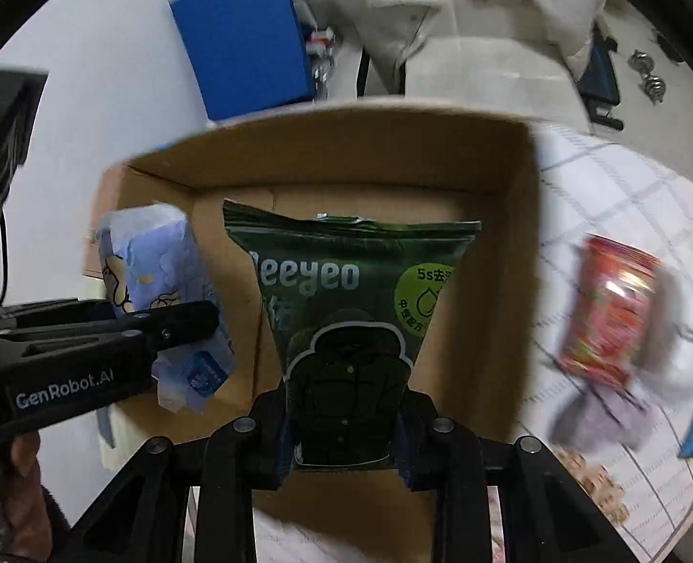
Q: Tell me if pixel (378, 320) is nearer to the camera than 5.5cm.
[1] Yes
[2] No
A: [2] No
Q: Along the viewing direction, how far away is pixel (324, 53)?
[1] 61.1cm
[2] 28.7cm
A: [1] 61.1cm
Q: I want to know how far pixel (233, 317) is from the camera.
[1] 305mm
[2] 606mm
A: [1] 305mm
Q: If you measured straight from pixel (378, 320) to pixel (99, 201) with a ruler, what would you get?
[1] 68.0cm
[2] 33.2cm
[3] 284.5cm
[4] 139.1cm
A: [1] 68.0cm
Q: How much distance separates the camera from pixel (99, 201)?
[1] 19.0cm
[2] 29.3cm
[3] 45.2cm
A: [3] 45.2cm
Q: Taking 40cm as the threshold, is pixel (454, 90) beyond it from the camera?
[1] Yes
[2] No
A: [1] Yes
